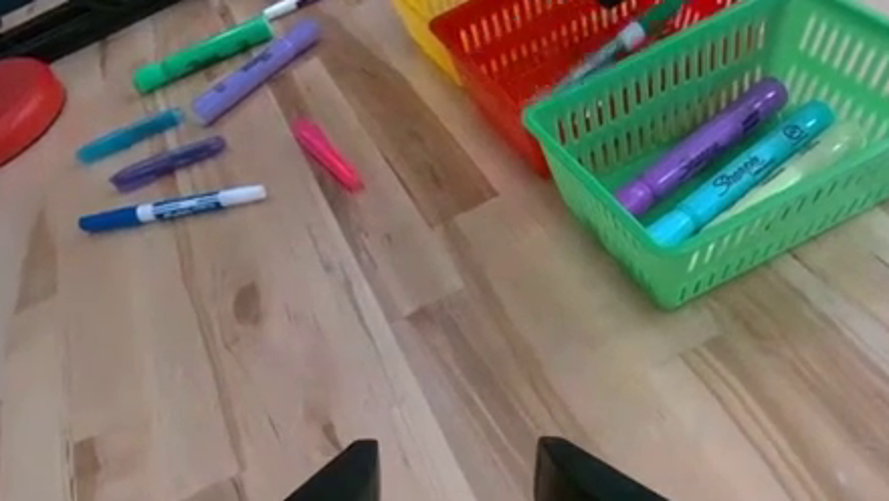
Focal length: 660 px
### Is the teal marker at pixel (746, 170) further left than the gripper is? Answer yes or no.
no

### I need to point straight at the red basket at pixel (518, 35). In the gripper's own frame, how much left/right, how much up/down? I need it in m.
right 0.060 meters and up 0.096 meters

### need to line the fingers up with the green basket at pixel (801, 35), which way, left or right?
right

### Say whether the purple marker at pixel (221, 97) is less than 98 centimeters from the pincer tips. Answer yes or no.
yes

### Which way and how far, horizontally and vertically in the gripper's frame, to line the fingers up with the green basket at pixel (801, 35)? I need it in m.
right 0.181 meters and up 0.088 meters

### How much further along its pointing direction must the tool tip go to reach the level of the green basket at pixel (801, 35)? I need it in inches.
9.8 inches

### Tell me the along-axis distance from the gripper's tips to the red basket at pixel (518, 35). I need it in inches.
13.4 inches

